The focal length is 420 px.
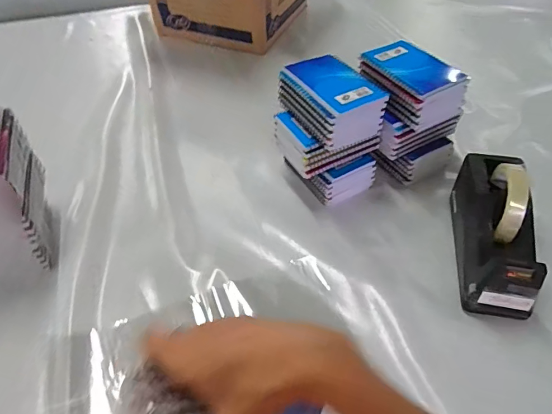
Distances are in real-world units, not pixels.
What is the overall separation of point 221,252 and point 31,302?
240 mm

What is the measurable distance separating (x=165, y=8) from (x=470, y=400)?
3.240ft

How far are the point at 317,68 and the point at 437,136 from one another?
21.6 cm

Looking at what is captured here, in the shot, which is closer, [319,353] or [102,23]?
[319,353]

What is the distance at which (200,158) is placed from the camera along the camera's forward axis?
28.22 inches

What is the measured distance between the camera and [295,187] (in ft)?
2.190

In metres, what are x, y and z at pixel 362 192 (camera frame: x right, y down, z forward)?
(0.133, -0.022, 0.644)

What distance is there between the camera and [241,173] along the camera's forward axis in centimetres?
69.2

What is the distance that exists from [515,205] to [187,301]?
16.17 inches

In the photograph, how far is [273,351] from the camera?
0.232 meters

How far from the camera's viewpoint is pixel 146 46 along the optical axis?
1.019 meters

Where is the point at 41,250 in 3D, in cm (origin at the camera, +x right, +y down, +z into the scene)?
(-30.0, 5.6, 55.6)

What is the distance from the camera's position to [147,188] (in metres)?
0.656

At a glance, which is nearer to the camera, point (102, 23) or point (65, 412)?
point (65, 412)

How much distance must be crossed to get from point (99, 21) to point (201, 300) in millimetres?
911

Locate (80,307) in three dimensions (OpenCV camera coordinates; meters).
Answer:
(-0.235, 0.122, 0.521)

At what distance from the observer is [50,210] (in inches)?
25.01

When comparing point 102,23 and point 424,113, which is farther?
point 102,23

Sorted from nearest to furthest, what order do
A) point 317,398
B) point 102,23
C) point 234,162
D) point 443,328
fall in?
1. point 317,398
2. point 443,328
3. point 234,162
4. point 102,23

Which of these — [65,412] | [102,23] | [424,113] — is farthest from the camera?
[102,23]

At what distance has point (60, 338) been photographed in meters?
0.496

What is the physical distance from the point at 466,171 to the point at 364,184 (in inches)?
5.74

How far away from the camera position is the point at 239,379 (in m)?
0.239
